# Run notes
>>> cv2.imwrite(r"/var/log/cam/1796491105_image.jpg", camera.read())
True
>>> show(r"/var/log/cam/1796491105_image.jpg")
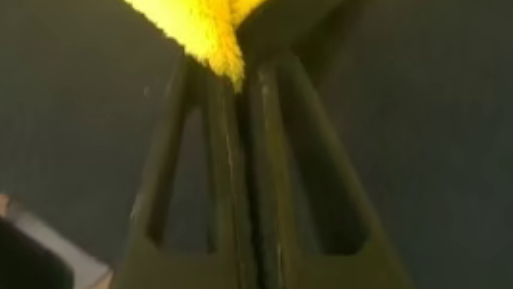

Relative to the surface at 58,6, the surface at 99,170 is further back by 36 mm.
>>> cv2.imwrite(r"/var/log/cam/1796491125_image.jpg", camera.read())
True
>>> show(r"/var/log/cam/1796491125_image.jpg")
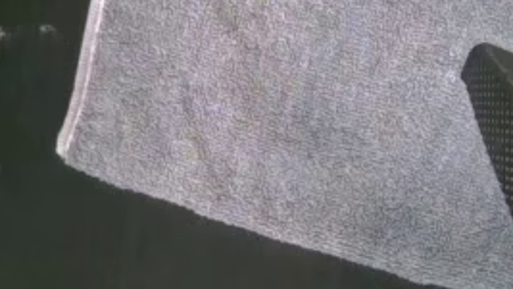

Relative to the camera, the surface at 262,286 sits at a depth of 286 mm.
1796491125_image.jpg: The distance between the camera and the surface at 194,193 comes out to 266 mm.
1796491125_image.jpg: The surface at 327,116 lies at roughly 251 mm from the camera.
